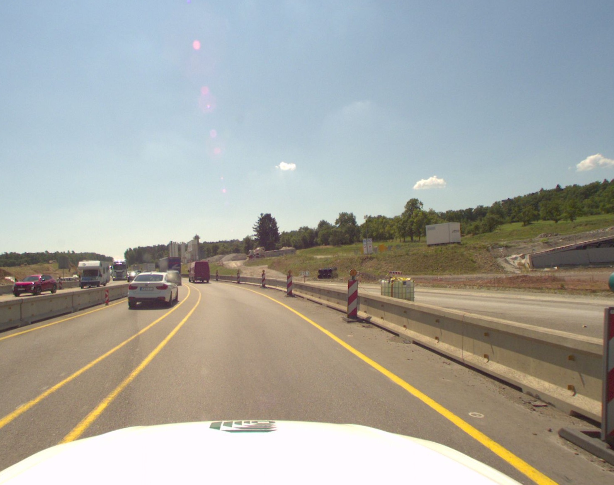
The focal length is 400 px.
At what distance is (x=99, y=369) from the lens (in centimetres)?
558

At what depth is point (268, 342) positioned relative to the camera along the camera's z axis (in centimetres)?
811

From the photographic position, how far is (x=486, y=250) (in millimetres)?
58529

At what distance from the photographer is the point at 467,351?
667 cm

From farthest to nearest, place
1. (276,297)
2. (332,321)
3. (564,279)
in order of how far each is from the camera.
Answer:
1. (564,279)
2. (276,297)
3. (332,321)

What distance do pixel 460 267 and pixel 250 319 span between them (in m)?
47.7

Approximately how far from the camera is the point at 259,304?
56.1 feet

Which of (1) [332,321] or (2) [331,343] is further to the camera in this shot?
(1) [332,321]

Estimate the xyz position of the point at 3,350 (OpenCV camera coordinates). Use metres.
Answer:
(-5.97, 2.07, 6.89)

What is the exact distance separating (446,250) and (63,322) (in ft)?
178

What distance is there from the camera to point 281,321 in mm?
11512

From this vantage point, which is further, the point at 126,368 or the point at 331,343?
the point at 331,343

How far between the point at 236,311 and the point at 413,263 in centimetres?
4742

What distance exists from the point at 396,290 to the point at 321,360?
12200 mm

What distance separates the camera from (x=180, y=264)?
7438 centimetres

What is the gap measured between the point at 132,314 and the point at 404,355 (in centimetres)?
972

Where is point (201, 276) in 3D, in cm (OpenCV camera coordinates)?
(-1268, 391, 4584)

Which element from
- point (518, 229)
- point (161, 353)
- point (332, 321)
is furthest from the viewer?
point (518, 229)

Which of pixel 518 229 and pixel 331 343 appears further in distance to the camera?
pixel 518 229

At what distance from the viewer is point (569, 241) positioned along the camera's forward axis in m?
58.2

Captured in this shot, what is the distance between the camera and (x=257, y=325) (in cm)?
1076

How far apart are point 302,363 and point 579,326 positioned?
992 cm

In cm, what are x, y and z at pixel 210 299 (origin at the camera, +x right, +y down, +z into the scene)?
(-504, 289, 1994)
